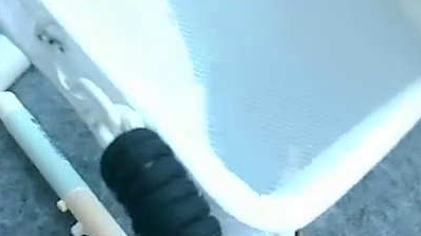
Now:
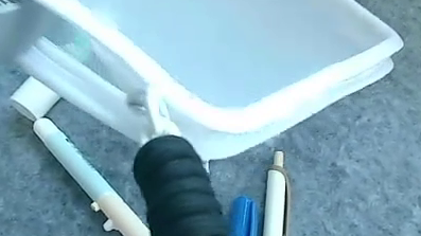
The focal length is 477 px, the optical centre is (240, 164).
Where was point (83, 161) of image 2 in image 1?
[50, 148]
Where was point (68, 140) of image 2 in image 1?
[34, 120]
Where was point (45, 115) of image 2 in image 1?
[8, 88]
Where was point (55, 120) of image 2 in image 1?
[20, 94]
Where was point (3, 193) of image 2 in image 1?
out of view
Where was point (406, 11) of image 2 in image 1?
out of view
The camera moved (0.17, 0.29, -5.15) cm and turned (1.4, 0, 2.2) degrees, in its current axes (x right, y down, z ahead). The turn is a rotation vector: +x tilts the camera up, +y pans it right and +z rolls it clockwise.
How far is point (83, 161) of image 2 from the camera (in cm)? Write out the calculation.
Same point in image 1: (50, 148)
Lens distortion: small
Without the rotation = (50, 148) rotated by (-1.4, 0, -2.2) degrees = (50, 167)
Parallax in x = 50 − 83 = -33 px
Pixels from centre = 50 − 240 = -190 px
Depth = (focal length × move right − pixels from centre × move ahead) / parallax = (477 × 0.17 − (-190) × (-5.15)) / (-33) = (81.09 − 978.5) / (-33) = -897.41 / (-33) = 27.2 cm
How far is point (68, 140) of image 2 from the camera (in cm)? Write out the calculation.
Same point in image 1: (34, 120)
Lens distortion: small
Without the rotation = (34, 120) rotated by (-1.4, 0, -2.2) degrees = (33, 140)
Parallax in x = 33 − 68 = -35 px
Pixels from centre = 33 − 240 = -207 px
Depth = (focal length × move right − pixels from centre × move ahead) / parallax = (477 × 0.17 − (-207) × (-5.15)) / (-35) = (81.09 − 1066.05) / (-35) = -984.96 / (-35) = 28.1 cm
